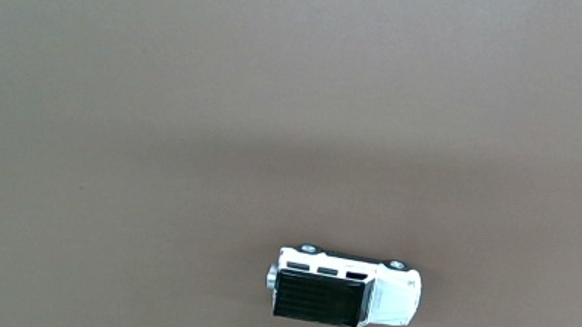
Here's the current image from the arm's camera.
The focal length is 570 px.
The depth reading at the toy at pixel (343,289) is 46 centimeters.
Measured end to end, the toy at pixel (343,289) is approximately 13 centimeters.
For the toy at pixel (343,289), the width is 6 centimeters.
